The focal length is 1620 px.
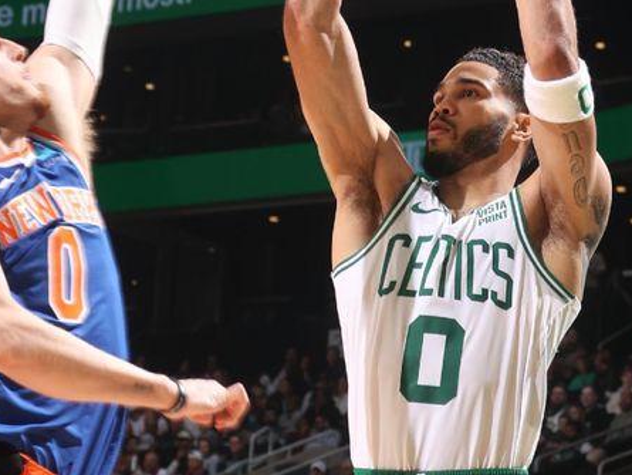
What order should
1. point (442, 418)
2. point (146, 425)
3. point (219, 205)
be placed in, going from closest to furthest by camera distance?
point (442, 418), point (146, 425), point (219, 205)

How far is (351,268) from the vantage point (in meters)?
4.66

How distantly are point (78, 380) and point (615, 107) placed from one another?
1853 centimetres

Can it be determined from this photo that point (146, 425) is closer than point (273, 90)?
Yes

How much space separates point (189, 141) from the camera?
25897 mm

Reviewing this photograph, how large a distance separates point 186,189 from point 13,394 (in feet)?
67.7

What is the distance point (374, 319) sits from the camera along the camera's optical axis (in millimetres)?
4572

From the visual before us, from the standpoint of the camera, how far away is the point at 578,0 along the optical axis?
2416cm

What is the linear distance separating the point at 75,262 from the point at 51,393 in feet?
1.55

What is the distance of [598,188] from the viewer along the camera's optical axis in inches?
182

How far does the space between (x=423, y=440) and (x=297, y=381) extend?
52.4 feet

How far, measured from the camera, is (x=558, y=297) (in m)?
4.57

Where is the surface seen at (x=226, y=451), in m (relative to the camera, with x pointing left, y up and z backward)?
(1.06, -2.53, -19.06)

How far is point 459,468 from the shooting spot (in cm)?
438

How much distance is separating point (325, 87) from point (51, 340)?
1.70 metres

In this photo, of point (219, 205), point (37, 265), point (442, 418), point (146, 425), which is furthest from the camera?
point (219, 205)

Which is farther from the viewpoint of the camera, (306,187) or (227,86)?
(227,86)

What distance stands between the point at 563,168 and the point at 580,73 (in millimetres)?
268

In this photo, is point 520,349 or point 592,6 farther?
point 592,6

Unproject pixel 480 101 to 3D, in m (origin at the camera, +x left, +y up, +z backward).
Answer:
(-0.49, 0.41, -4.88)

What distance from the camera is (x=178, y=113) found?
28381 millimetres

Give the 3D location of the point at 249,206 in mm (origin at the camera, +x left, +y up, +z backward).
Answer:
(988, 452, -23929)

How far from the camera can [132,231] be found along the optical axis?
88.0 ft
